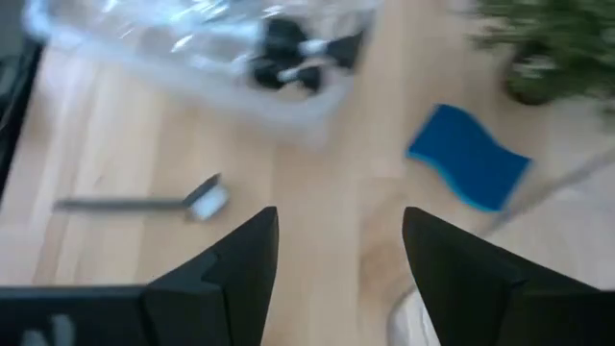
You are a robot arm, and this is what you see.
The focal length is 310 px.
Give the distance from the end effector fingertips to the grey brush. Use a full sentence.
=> The grey brush is located 0.304 m from the end effector's fingertips.
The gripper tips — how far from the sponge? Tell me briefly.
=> Distance from the fingertips to the sponge: 0.256 m.
